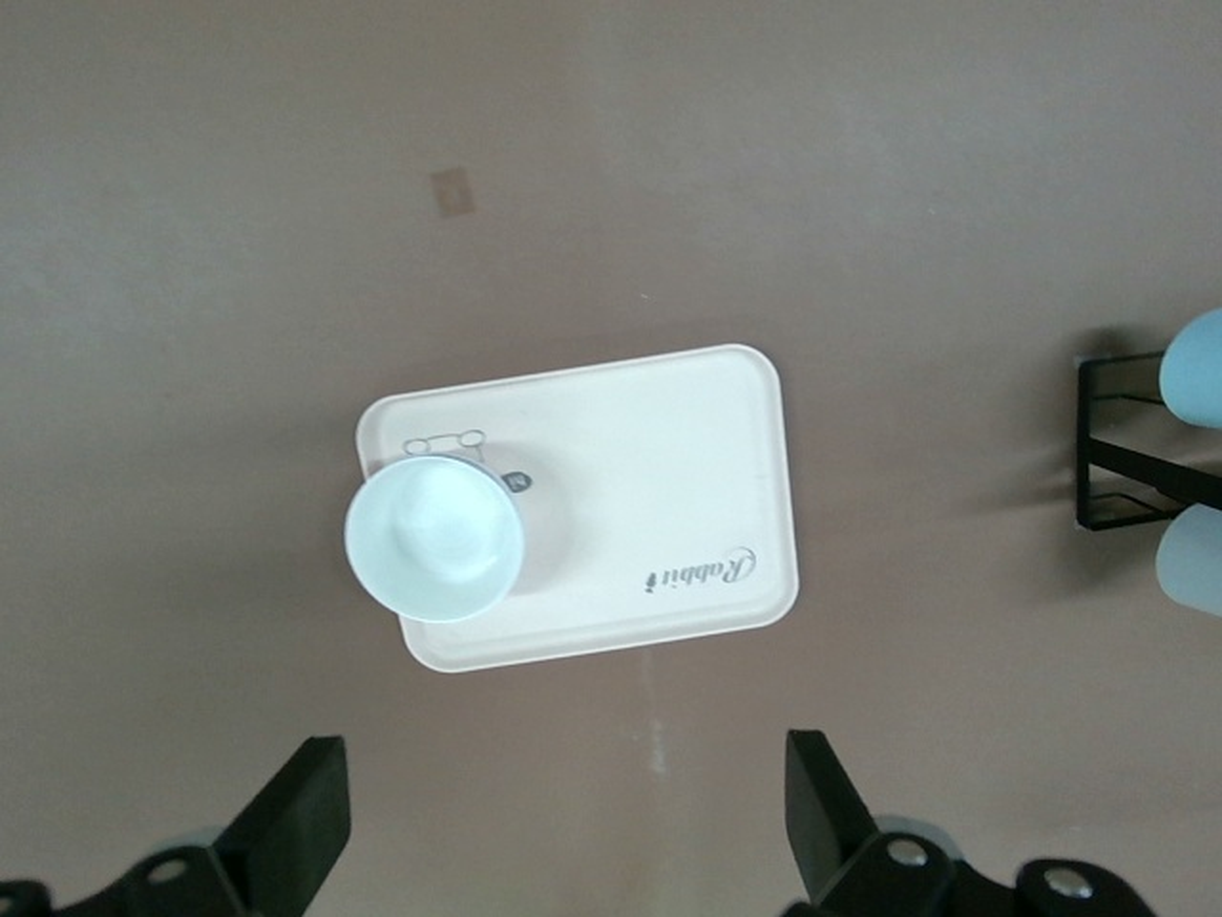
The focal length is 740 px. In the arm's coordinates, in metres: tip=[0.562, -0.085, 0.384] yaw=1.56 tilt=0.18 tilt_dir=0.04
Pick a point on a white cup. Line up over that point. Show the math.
White cup: at (434, 535)
Spot straight below the gripper: (597, 412)
Offset right in the picture ≈ -0.121 m
Offset up in the picture ≈ -0.084 m
Picture right, in the arm's axes = (cos(yaw), sin(yaw)) = (cos(1.56), sin(1.56)) = (0.011, 1.000)
Picture up, in the arm's axes = (-sin(yaw), cos(yaw)) = (-1.000, 0.011)
Move = offset right × picture right + offset up × picture up = -0.121 × (0.011, 1.000) + (-0.084) × (-1.000, 0.011) = (0.083, -0.122) m
New position = tip + move = (0.562, -0.085) + (0.083, -0.122) = (0.645, -0.207) m
Distance to move = √(0.083² + (-0.122)²) = 0.148 m
Lined up already (within 0.02 m)? 0.148 ≥ 0.02, so no
